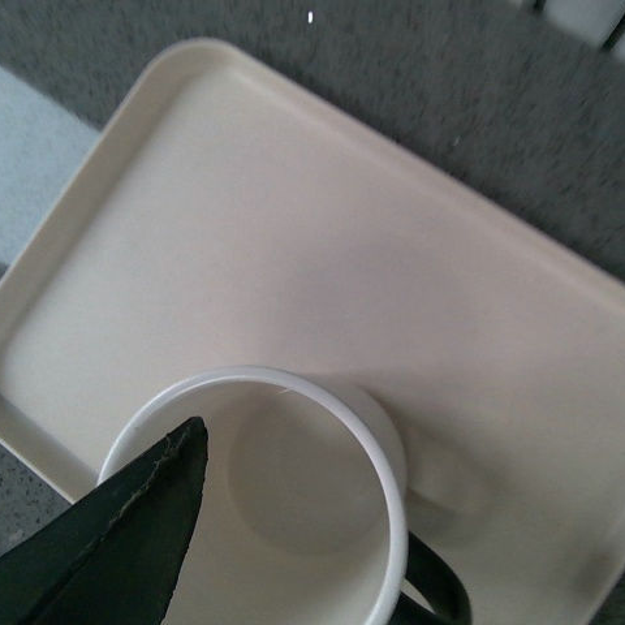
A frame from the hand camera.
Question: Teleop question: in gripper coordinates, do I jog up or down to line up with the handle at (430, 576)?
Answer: down

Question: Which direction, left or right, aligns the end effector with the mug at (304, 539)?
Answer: left

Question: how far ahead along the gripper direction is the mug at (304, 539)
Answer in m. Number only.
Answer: 0.075

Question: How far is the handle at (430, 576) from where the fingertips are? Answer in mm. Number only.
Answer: 87

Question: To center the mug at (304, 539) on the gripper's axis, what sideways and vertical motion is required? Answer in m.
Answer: left by 0.042, down by 0.131

